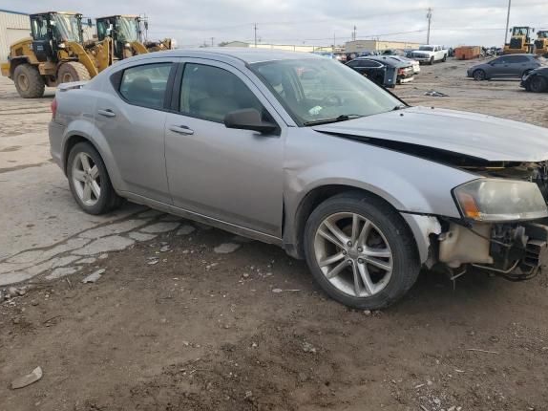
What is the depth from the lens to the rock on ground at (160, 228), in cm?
448.0
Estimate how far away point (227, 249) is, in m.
4.035
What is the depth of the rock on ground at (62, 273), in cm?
361.5
